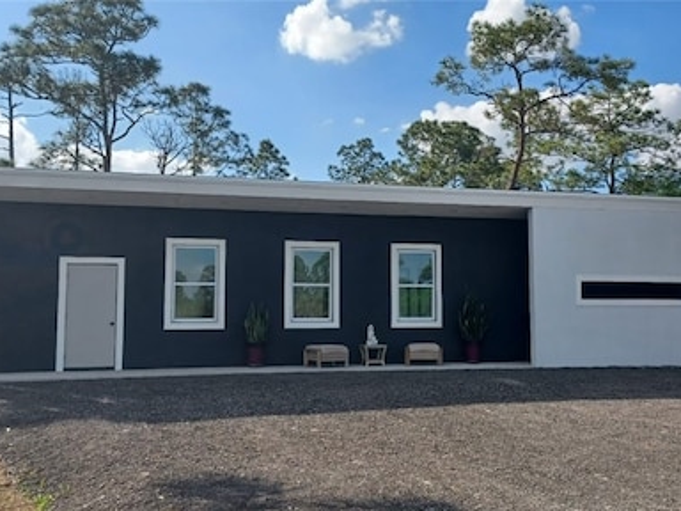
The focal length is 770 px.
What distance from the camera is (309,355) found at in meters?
12.6

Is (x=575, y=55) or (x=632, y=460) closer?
(x=632, y=460)

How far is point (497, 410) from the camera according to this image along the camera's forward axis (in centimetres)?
866

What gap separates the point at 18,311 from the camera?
39.5 ft

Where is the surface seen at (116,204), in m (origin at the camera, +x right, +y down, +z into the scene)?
(-3.51, -0.79, 12.36)

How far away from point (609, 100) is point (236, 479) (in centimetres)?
2102

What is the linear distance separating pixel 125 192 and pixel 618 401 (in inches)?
294

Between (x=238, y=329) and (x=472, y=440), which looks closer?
(x=472, y=440)

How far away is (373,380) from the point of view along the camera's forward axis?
35.0ft

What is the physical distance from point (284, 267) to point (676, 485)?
27.0 feet

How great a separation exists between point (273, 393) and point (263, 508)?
14.6 feet

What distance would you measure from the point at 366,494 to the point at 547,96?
2036cm

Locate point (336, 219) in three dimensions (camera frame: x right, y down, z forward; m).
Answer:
(-0.07, -0.62, 13.19)

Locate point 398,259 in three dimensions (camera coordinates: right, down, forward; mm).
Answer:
(1004, 77, 13339)

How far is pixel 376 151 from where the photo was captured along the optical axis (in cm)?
3022

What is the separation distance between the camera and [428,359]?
42.1 feet

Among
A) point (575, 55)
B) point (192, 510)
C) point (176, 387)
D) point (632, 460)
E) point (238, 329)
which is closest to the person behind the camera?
point (192, 510)

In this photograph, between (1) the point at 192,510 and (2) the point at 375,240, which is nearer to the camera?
(1) the point at 192,510

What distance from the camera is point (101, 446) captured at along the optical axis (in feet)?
22.4

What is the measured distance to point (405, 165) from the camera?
29.7m

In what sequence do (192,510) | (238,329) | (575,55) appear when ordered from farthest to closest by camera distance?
1. (575,55)
2. (238,329)
3. (192,510)

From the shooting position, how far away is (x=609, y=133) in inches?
933

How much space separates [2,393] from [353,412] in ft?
14.3
